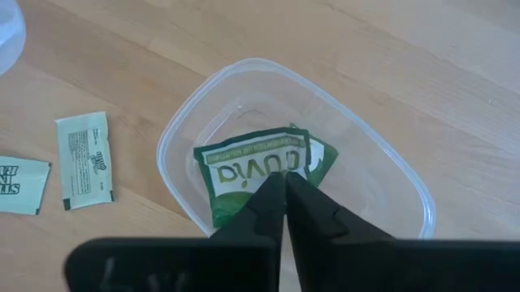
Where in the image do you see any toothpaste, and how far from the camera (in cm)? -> I don't see the toothpaste anywhere in the frame.
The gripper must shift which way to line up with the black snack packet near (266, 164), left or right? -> No black snack packet in view, so I can't say.
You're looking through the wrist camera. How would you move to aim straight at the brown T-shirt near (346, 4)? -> This photo doesn't show any brown T-shirt.
